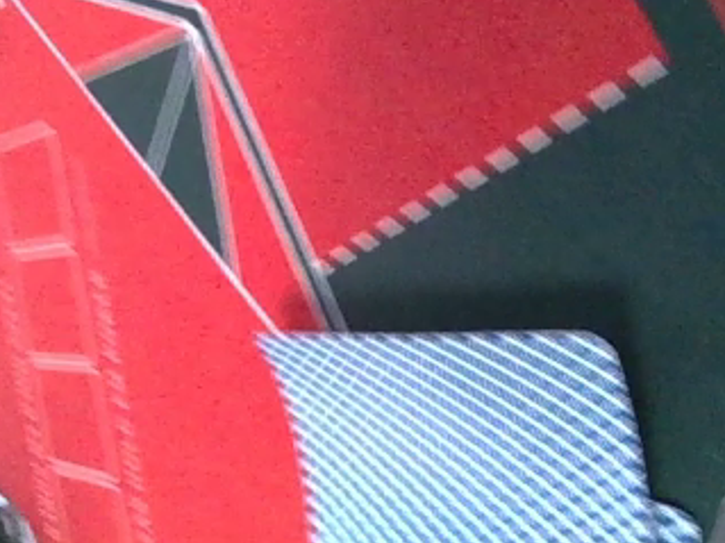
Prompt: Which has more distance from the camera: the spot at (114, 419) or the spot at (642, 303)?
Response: spot at (114, 419)

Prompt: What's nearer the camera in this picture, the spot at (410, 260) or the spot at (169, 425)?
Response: spot at (410, 260)

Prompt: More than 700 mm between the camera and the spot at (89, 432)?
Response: No

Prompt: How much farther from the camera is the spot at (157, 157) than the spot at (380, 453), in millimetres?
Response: 48

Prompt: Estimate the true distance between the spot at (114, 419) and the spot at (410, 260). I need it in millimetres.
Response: 137

